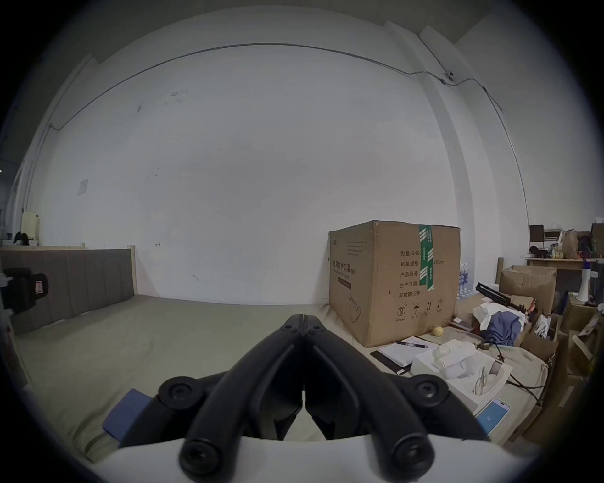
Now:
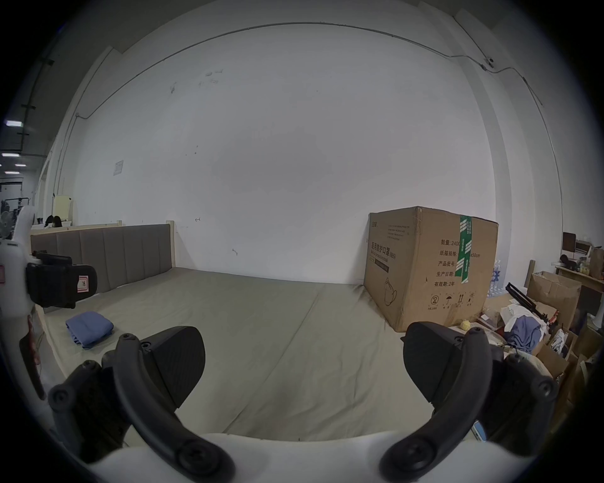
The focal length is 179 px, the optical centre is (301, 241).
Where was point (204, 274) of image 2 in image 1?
[166, 301]
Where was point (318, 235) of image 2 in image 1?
[278, 256]
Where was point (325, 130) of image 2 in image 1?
[283, 152]
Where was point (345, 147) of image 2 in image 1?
[302, 168]
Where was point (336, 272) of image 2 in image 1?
[301, 293]
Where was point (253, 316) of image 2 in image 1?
[214, 343]
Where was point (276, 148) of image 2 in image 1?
[235, 171]
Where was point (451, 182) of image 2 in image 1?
[410, 194]
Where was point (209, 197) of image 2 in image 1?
[169, 221]
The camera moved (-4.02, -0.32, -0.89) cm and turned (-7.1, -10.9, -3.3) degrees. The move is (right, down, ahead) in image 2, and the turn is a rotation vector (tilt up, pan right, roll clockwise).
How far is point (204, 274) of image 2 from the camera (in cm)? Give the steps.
In image 1: (166, 301)
Lens distortion: too large to triangulate
Depth ~ 116.6 cm
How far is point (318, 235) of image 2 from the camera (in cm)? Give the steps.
In image 1: (278, 256)
Lens distortion: small
Without the rotation = (278, 256) rotated by (7.1, 10.9, 3.3) degrees = (312, 233)
Disparity in x = 312 - 318 = -6 px, too small to triangulate
Depth ~ 118.7 cm
